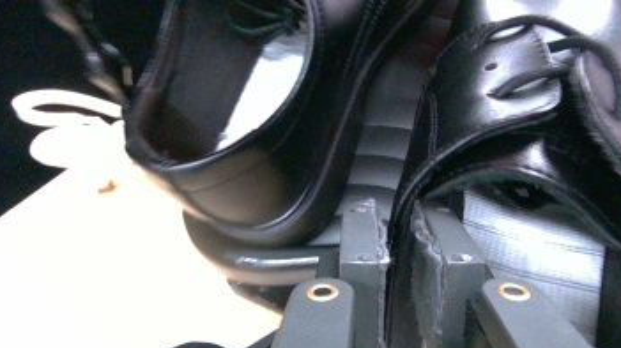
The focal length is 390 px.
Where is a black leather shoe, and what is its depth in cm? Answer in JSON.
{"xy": [259, 186], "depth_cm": 16.8}
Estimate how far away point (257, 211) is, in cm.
18.2
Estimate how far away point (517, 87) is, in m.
0.098
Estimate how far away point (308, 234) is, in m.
0.209
